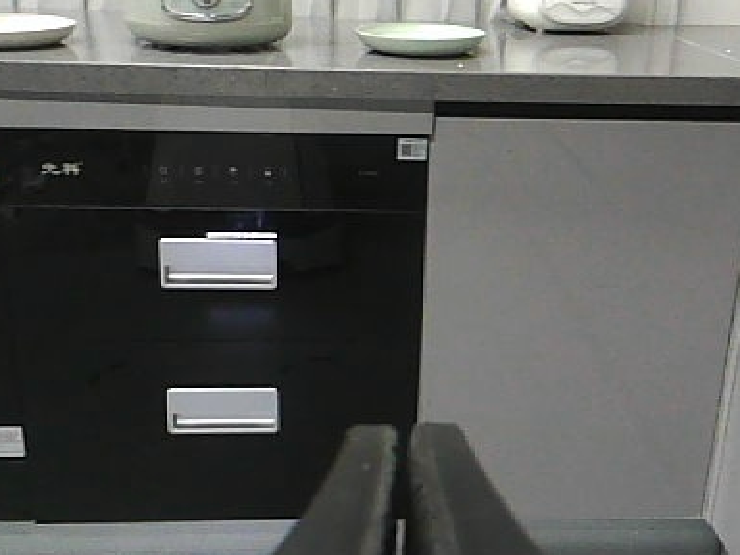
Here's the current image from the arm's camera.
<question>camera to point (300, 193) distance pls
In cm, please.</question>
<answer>131.8</answer>
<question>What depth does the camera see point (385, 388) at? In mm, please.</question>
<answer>1435</answer>
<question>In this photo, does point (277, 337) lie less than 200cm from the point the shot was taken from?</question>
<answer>Yes.</answer>
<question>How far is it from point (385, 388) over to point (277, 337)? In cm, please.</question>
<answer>18.0</answer>
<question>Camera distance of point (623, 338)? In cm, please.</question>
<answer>140.6</answer>
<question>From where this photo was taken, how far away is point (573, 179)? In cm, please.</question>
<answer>131.1</answer>
